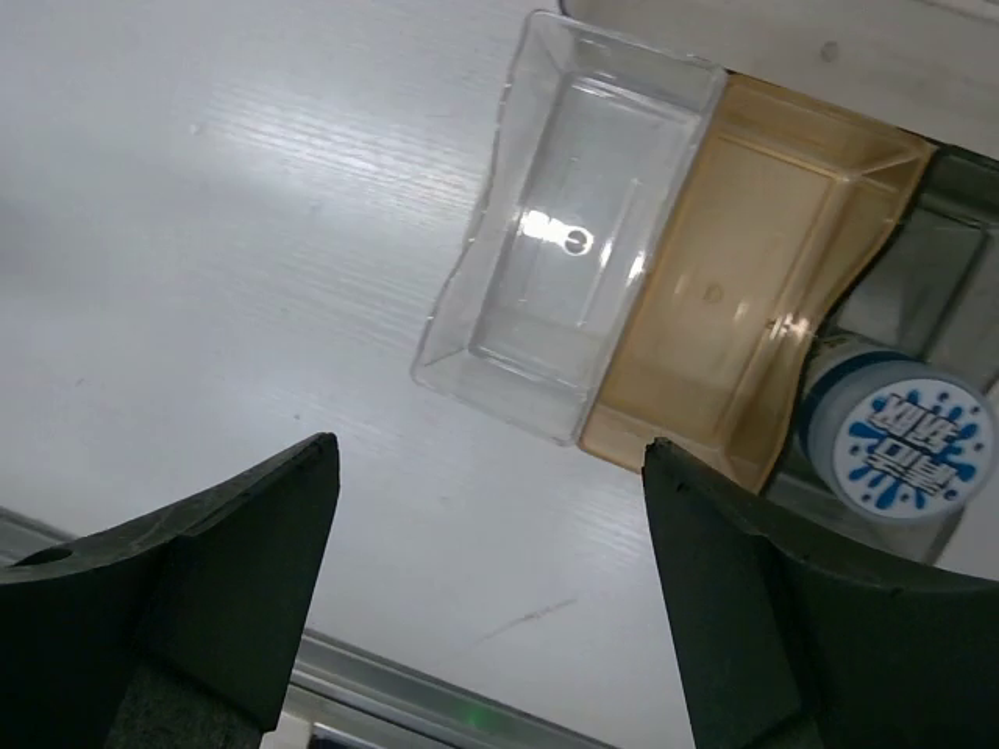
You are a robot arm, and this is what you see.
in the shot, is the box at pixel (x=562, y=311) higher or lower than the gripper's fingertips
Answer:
In the shot, the box at pixel (x=562, y=311) appears higher than the gripper's fingertips.
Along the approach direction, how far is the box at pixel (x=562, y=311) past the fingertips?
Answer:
Looking down the gripper's axis, the fingertips are behind the box at pixel (x=562, y=311) by 5.8 inches.
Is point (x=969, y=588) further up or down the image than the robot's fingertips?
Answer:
Point (x=969, y=588) is further down in the image.
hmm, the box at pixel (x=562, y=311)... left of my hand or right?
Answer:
In the photo, the box at pixel (x=562, y=311) is found to the right of the gripper.
